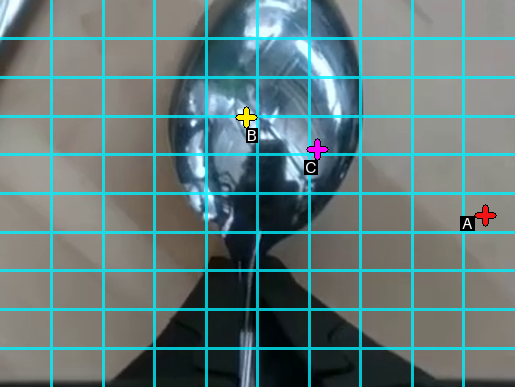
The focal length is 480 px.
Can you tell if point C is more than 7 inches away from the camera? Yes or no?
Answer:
no
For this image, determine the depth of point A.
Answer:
It's roughly 4.4 inches from the lens.
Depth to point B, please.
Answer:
3.6 inches, roughly.
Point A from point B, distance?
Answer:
roughly 2.4 inches
